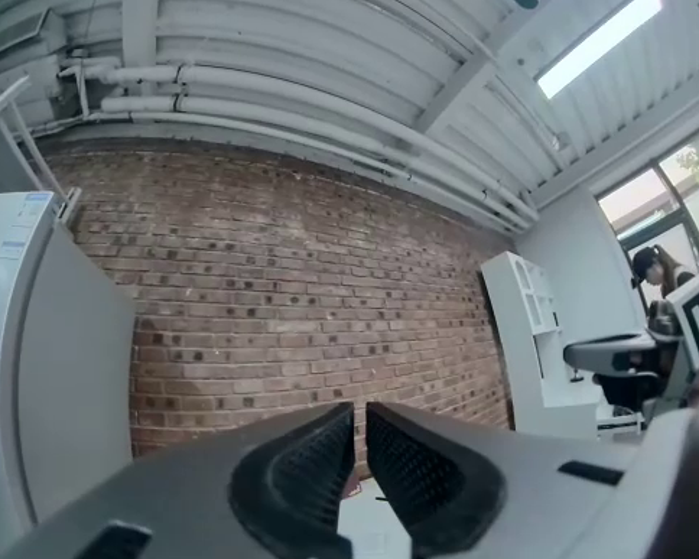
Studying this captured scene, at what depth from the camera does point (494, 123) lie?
1417mm

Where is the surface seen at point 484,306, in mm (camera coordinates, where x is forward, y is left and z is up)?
(1542, -1071, -210)

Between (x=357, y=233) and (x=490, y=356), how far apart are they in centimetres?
128.9

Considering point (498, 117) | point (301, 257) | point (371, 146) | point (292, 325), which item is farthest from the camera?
point (498, 117)

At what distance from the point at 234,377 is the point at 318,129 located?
1.313 meters

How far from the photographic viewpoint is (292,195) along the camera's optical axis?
1.174m

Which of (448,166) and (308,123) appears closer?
(308,123)

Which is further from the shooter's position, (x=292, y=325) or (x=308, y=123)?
(x=308, y=123)

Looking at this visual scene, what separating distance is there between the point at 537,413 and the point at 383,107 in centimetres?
242.2

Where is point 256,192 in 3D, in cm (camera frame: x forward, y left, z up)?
(108.3, 49.9, 46.8)

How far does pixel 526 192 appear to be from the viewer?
210.2 cm

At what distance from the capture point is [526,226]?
6.959ft

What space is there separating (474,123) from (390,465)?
2188 mm

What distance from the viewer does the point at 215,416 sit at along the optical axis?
2.064ft

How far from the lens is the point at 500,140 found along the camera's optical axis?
1.571m

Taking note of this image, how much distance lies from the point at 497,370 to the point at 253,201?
194.8 cm

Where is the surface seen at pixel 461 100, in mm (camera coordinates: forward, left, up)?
(1118, -727, 1202)

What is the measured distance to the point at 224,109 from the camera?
0.891m

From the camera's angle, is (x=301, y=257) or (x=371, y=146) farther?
(x=371, y=146)

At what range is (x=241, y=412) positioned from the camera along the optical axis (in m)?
0.675

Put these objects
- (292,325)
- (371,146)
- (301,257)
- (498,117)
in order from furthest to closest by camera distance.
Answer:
(498,117)
(371,146)
(301,257)
(292,325)

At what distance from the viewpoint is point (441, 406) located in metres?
1.025

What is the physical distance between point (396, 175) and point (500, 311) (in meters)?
1.277
